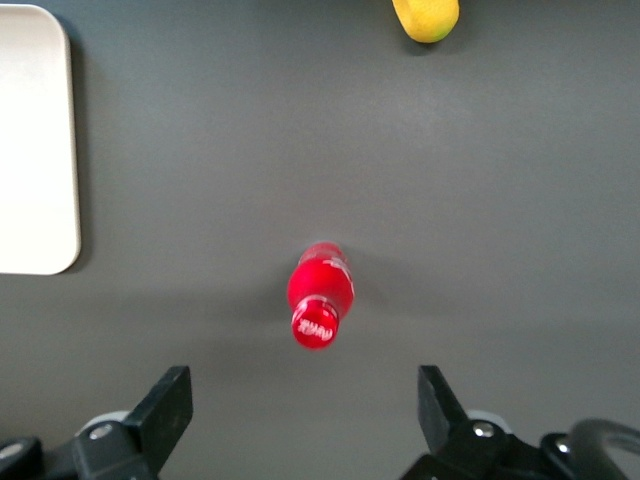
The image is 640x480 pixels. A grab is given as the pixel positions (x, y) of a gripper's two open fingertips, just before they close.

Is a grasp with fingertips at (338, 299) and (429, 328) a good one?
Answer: No

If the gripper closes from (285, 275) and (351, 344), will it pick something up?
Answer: Yes

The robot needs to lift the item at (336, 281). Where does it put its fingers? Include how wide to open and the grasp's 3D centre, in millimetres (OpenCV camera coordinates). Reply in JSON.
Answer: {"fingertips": [[281, 296], [356, 309]], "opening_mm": 48, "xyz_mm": [-3, 39, 244]}

